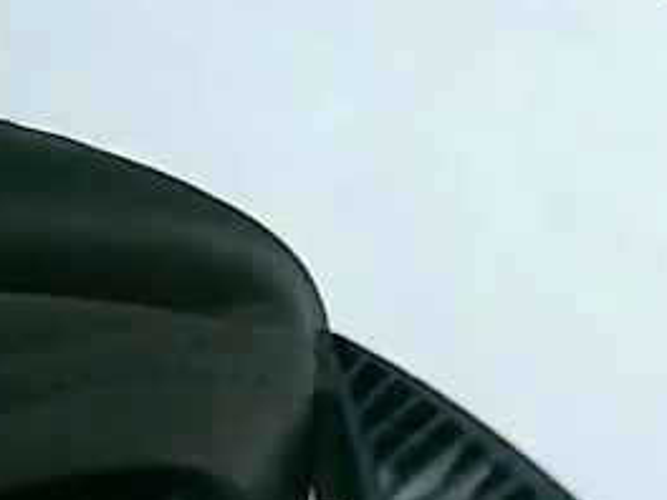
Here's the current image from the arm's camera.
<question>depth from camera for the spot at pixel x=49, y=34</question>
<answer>0.298 m.</answer>
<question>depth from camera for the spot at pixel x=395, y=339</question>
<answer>0.323 m.</answer>
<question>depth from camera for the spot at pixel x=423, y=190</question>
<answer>0.360 m.</answer>
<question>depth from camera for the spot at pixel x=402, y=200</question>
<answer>0.352 m.</answer>
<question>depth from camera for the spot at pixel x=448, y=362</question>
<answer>0.333 m.</answer>
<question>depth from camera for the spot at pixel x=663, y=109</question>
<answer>0.483 m.</answer>
